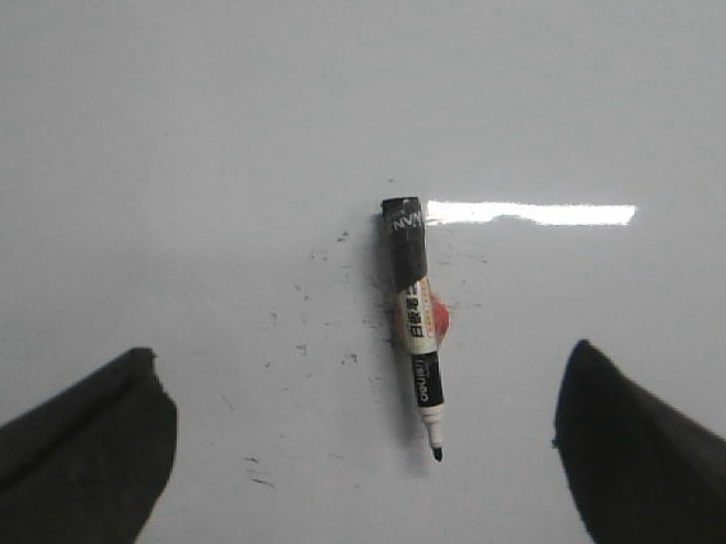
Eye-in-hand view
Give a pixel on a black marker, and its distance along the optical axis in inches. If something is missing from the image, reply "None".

x=412, y=324, 12.7 inches

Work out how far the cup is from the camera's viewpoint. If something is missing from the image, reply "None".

None

